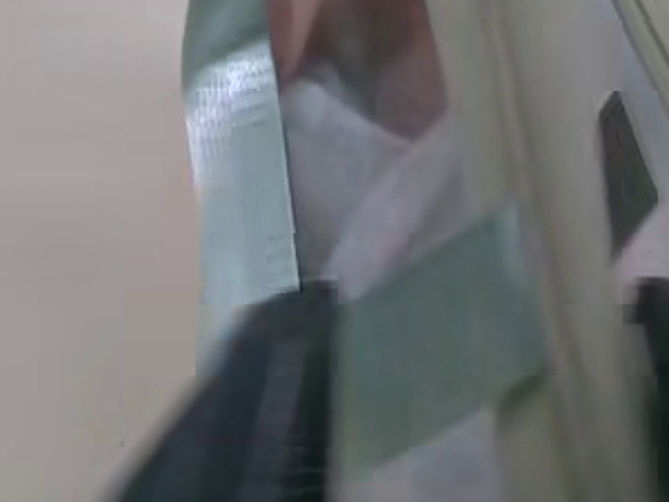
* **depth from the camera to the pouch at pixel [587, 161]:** 10.2 cm
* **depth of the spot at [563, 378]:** 8.6 cm
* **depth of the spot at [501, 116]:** 10.4 cm
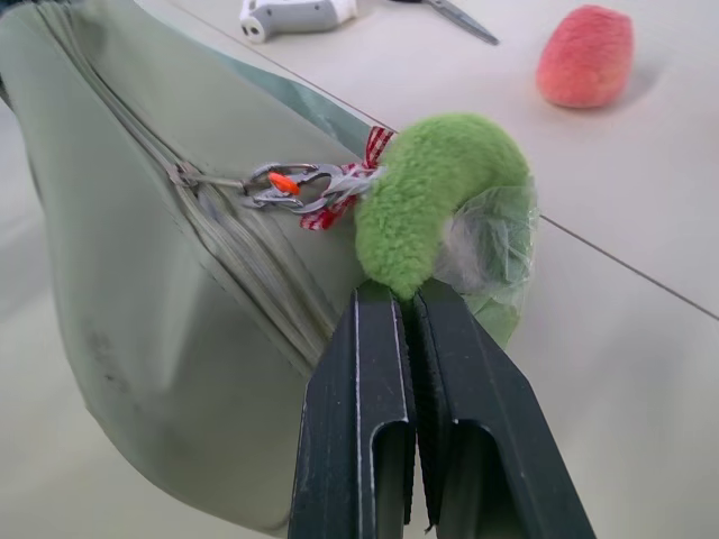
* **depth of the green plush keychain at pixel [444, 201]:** 9.2 cm
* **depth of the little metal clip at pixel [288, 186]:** 10.5 cm
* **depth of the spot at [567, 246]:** 26.1 cm
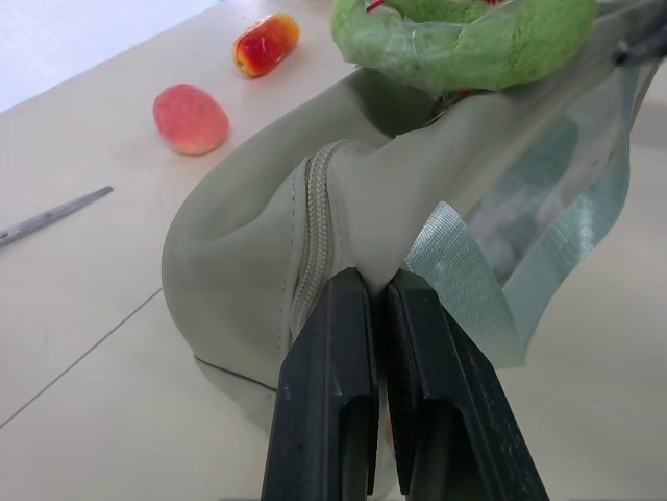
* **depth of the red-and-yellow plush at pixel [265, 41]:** 44.7 cm
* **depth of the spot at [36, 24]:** 62.4 cm
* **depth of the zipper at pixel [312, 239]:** 10.5 cm
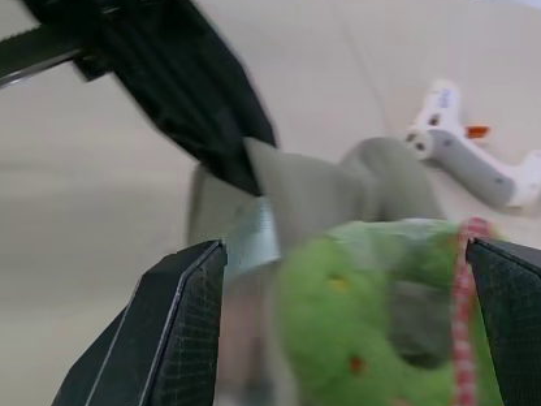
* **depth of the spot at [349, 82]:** 51.8 cm
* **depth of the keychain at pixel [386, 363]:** 12.8 cm
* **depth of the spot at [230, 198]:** 18.8 cm
